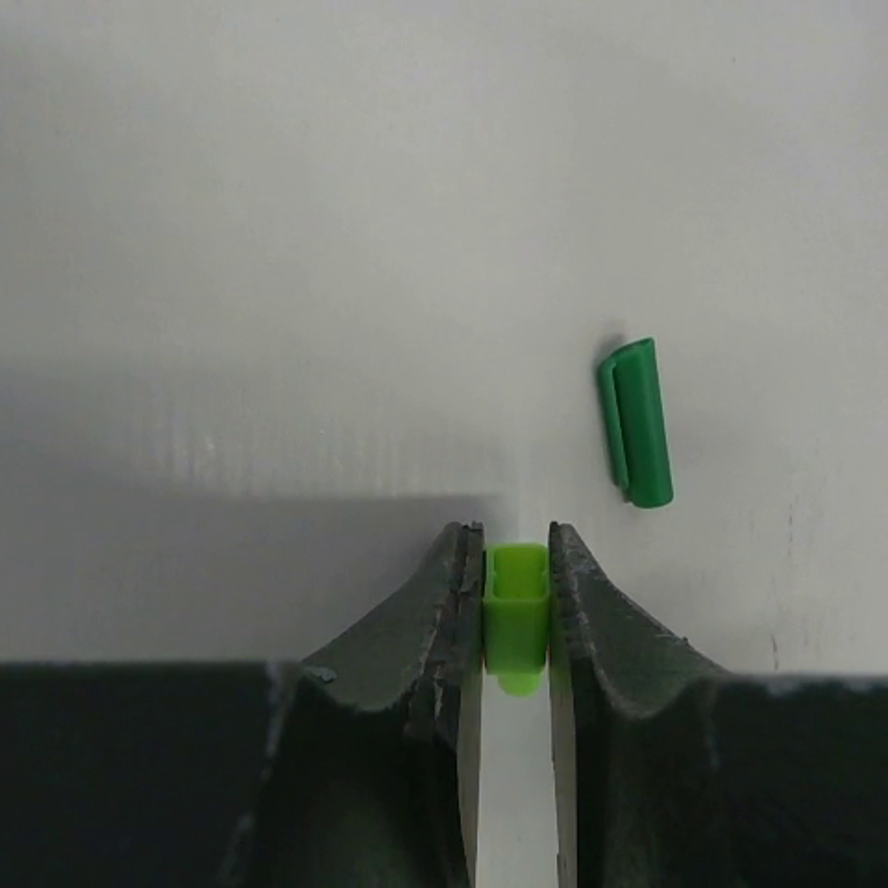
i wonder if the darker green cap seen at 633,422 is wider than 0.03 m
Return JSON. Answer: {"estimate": false}
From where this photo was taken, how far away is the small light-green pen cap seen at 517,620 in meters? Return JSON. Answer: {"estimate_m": 0.118}
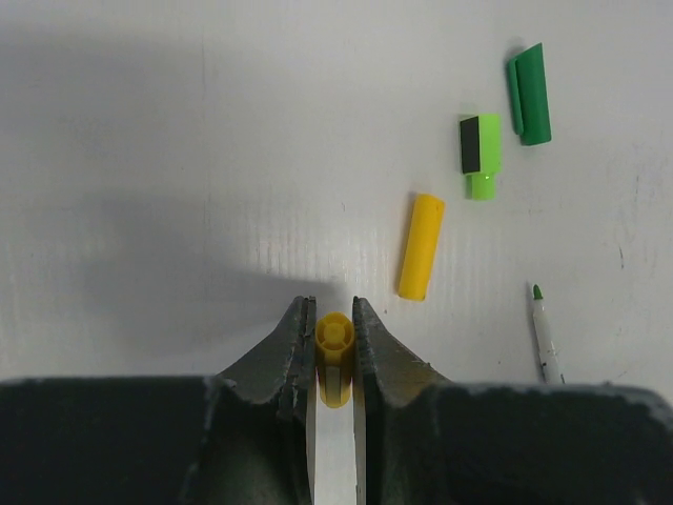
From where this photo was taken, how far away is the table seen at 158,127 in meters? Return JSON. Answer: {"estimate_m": 0.128}
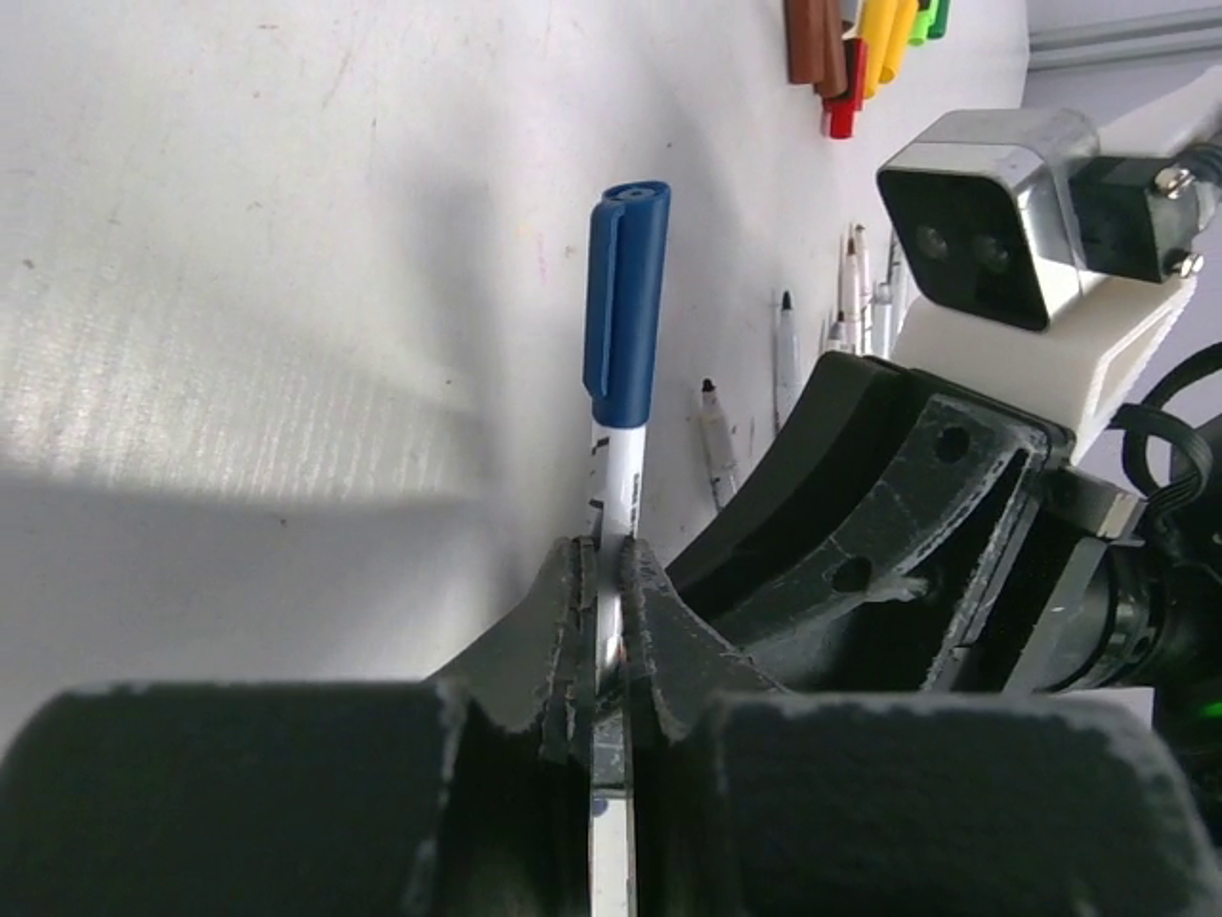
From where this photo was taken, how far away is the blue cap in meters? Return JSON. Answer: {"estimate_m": 0.123}
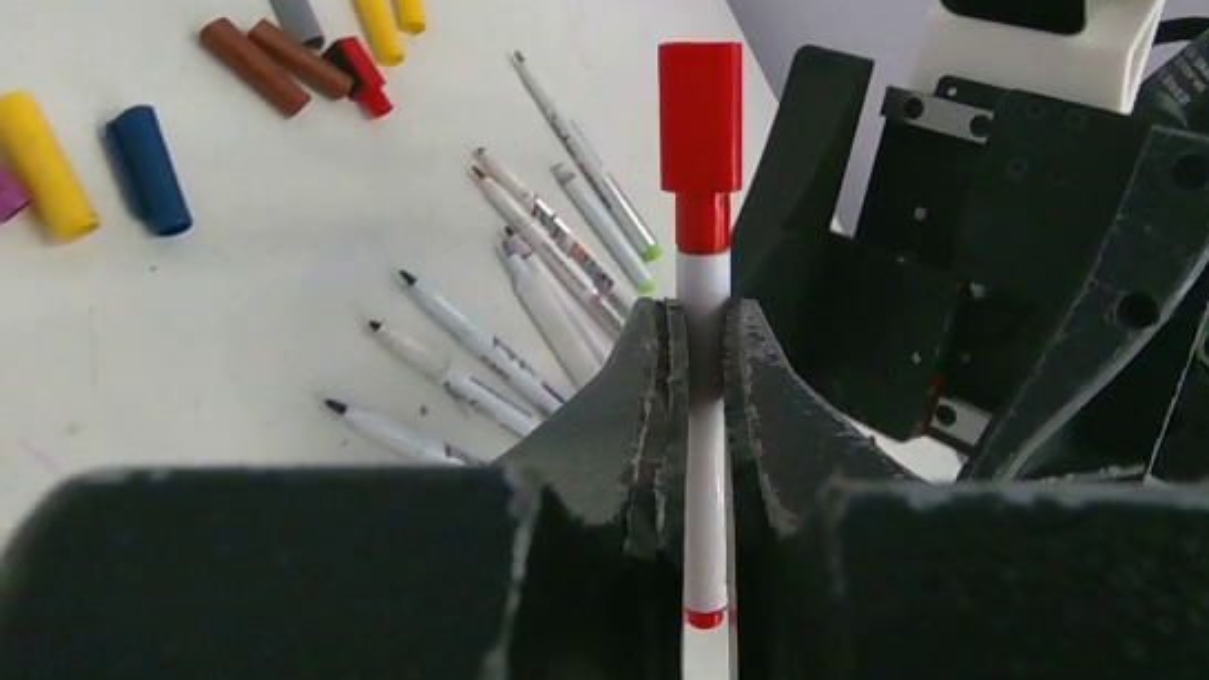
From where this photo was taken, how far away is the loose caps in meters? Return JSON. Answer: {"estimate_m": 0.332}
